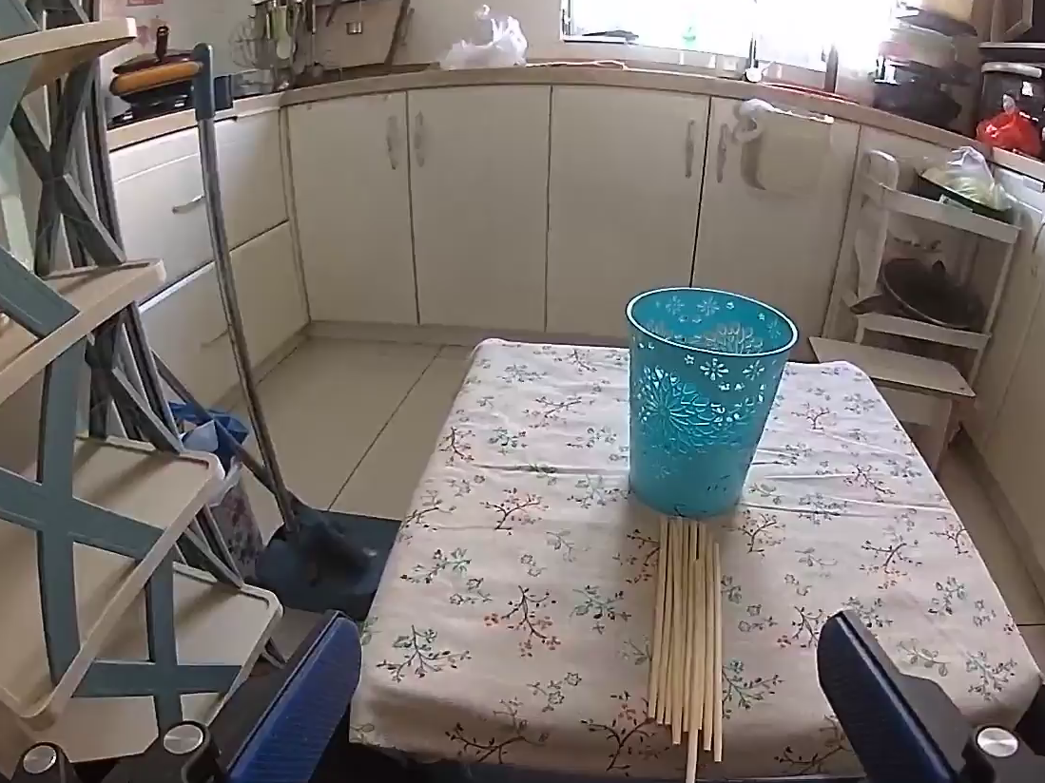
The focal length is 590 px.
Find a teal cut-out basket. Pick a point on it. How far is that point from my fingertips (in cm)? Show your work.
Where the fingertips would meet: at (585, 607), depth ≈ 13.1 cm
Teal cut-out basket: at (708, 353), depth ≈ 39.1 cm
Forward = object depth - fingertip depth = 39.1 - 13.1 = 26.0 cm
Right of the fingertips ≈ 8.4 cm
Down from the fingertips ≈ -10.4 cm
Straight-line distance = sqrt(forward^2 + right^2 + down^2) = sqrt(26.0^2 + 8.4^2 + (-10.4)^2) = 29.2 cm
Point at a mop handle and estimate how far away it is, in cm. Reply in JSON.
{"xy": [201, 52], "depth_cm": 39.4}
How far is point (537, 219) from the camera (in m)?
1.406
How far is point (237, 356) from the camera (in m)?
0.609
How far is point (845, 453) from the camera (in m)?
0.578
